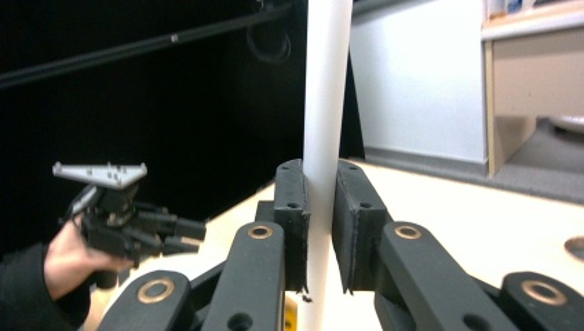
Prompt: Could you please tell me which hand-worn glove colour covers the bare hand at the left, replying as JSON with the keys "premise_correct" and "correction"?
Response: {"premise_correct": false, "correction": "The hand at the left is not wearing a glove; its skin is visible."}

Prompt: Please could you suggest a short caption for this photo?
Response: Gripper holding a white tube upright

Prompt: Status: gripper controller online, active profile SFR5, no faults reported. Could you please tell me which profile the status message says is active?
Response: The active profile is SFR5.

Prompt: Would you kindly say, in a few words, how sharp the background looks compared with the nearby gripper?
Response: Blurrier than the gripper

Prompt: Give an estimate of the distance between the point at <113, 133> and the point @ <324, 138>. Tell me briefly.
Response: approx 134 centimetres

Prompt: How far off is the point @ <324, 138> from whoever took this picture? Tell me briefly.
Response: Maybe 9 centimetres.

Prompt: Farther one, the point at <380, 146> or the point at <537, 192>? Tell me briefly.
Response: Probably the point at <380, 146>.

